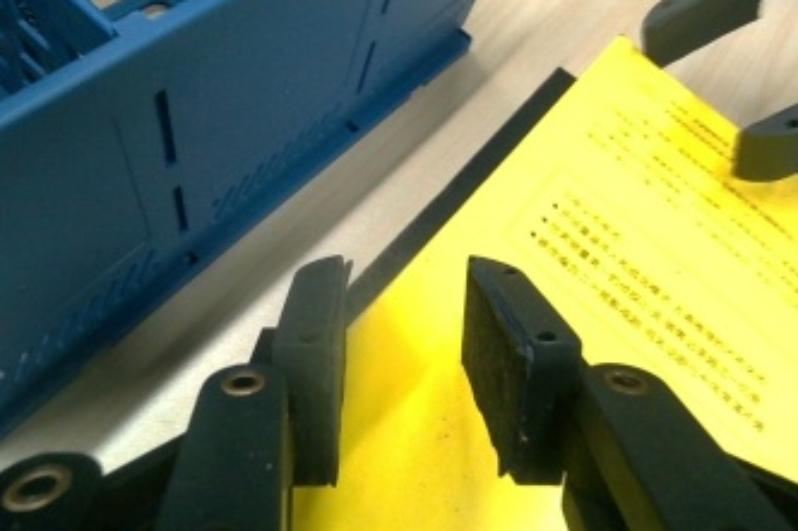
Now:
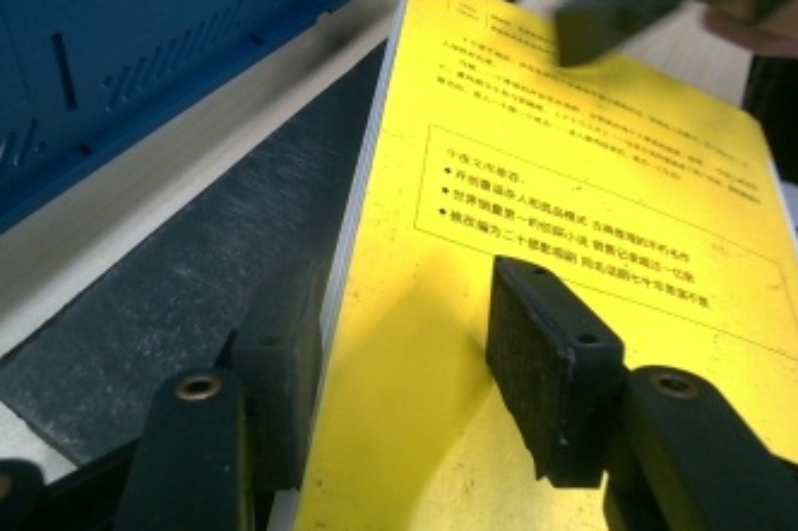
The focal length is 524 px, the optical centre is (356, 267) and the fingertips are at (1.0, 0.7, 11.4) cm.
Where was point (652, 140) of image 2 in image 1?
[790, 266]
